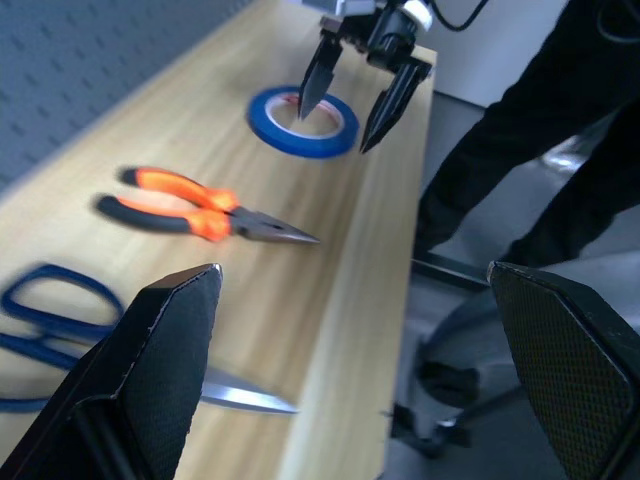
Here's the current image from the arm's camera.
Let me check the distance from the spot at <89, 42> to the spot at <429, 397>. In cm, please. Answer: The distance is about 57.9 centimetres.
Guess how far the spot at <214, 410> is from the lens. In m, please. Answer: It's roughly 0.209 metres from the lens.
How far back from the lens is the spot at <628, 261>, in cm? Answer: Roughly 35.0 centimetres.
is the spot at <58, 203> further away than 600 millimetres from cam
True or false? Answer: False.
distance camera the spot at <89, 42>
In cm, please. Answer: 29.3 centimetres.
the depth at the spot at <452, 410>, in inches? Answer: Roughly 23.6 inches.
